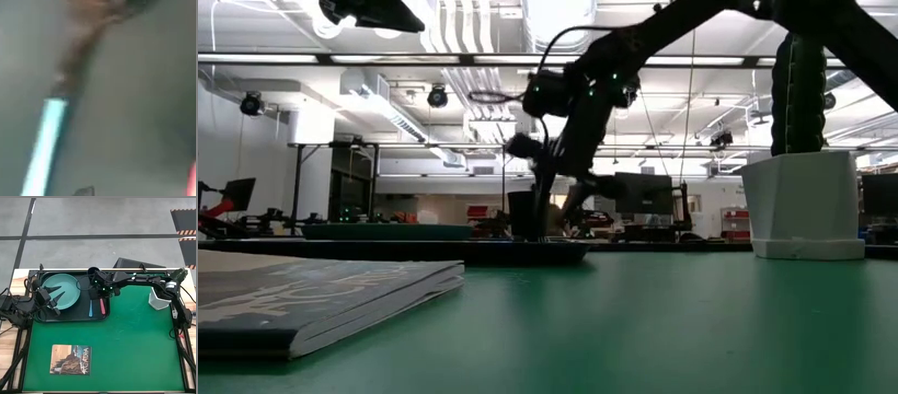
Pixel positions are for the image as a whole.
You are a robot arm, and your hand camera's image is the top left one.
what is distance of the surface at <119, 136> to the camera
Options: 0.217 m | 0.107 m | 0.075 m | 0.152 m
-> 0.152 m
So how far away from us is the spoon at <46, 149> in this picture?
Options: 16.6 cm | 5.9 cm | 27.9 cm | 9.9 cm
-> 16.6 cm
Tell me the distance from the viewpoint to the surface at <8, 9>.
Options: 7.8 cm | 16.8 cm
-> 16.8 cm
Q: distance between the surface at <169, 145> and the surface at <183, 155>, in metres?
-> 0.006 m
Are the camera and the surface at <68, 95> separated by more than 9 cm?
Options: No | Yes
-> Yes
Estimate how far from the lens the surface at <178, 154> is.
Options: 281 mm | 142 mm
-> 142 mm
